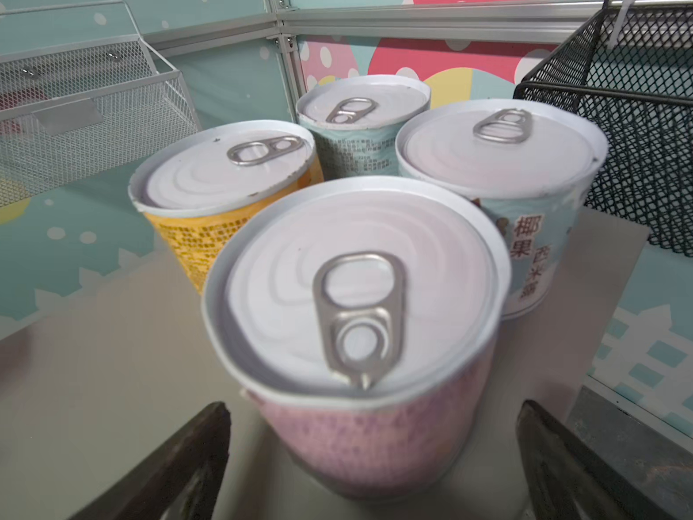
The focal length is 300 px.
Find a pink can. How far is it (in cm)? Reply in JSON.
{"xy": [357, 286], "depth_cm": 7.1}
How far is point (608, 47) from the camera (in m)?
0.26
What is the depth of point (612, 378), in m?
0.45
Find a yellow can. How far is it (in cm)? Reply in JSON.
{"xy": [204, 185], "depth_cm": 11.6}
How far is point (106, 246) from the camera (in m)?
0.52
